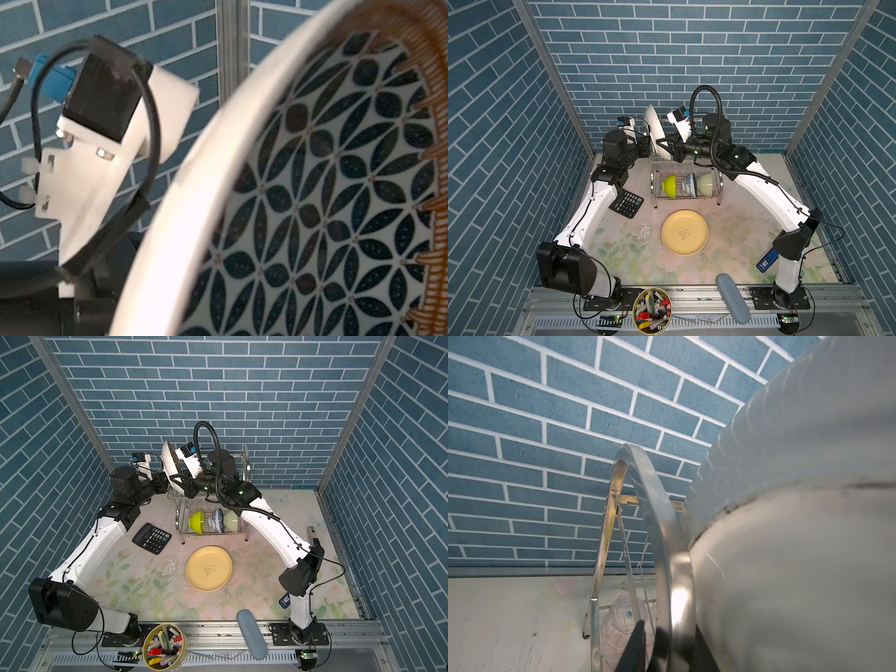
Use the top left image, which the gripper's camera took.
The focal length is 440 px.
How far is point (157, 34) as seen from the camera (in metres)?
0.608

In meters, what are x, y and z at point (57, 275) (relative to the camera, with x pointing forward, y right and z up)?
(0.157, -0.063, -0.039)

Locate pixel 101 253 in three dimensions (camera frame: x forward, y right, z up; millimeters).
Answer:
(172, -50, -33)

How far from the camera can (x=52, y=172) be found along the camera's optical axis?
6.69 inches

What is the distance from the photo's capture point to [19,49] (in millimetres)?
488

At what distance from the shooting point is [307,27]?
88 mm

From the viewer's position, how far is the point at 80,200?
17.0 centimetres

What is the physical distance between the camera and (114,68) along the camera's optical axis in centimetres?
16.5

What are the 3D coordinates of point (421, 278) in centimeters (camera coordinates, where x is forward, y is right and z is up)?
(20.1, 7.3, -4.2)

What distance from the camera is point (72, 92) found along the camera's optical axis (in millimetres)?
161

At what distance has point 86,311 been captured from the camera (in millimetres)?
143

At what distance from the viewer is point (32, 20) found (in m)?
0.487
